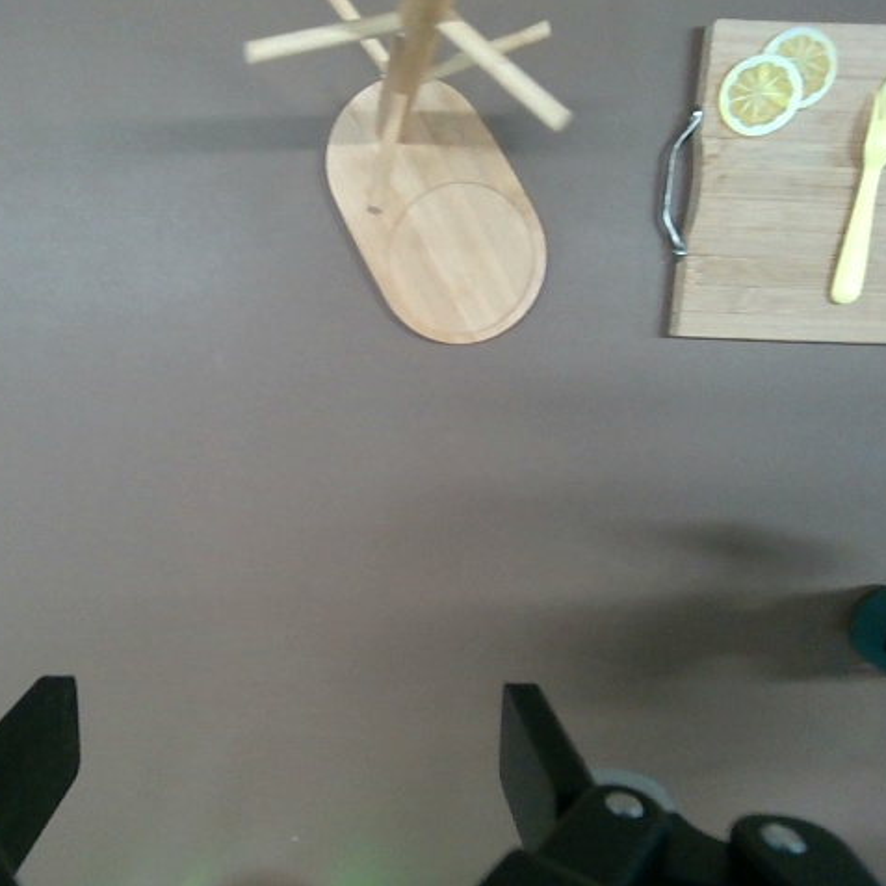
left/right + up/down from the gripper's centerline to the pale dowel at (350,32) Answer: right by 1.6 cm, up by 24.4 cm
